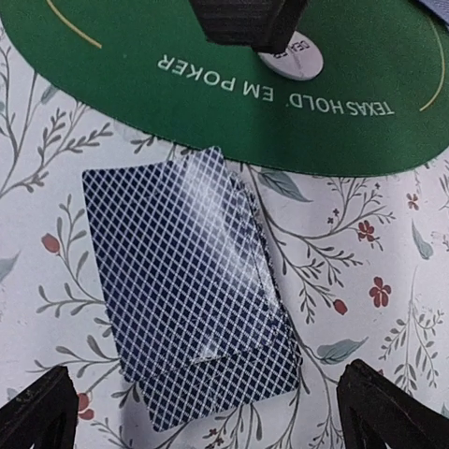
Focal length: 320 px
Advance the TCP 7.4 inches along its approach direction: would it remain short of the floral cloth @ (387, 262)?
No
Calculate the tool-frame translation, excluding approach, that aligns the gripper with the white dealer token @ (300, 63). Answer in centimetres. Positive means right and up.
+6.2, +10.3
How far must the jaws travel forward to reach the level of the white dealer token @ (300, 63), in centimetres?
14.7
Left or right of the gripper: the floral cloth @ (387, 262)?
right
